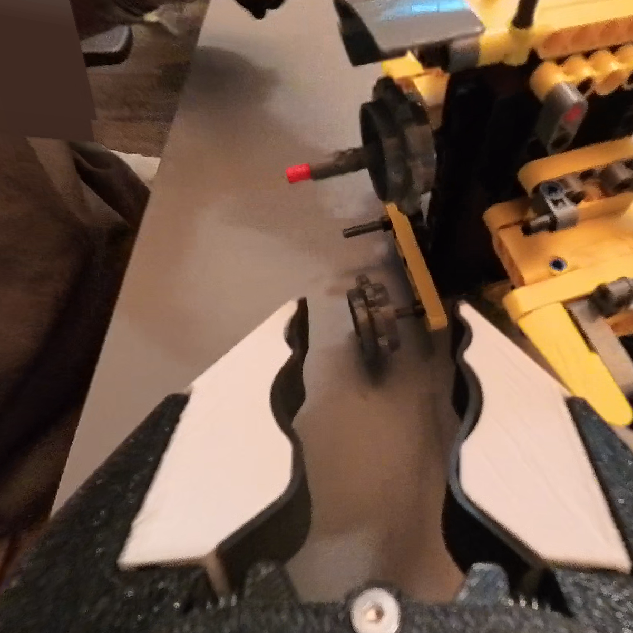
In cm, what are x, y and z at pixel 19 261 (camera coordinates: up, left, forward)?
(2.6, 14.9, 25.1)

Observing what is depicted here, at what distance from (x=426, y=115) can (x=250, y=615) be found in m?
0.122

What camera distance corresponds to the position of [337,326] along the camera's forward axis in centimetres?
20.7

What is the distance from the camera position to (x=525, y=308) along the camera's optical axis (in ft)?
0.386

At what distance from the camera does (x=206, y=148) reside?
27.9cm

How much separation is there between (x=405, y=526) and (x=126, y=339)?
0.155 meters

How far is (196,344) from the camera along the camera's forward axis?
0.214 metres

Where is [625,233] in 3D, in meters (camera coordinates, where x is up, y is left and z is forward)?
(0.027, -0.100, 0.124)

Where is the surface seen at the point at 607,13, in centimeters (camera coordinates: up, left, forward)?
(7.4, -7.2, 10.0)

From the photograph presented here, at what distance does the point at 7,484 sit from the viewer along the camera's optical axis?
261 millimetres

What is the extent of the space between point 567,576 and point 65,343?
0.281 m

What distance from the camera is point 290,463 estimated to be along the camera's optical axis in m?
0.077

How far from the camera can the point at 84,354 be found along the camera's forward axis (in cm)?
28.2

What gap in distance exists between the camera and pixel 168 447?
83 mm

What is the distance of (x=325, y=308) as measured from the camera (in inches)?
8.38
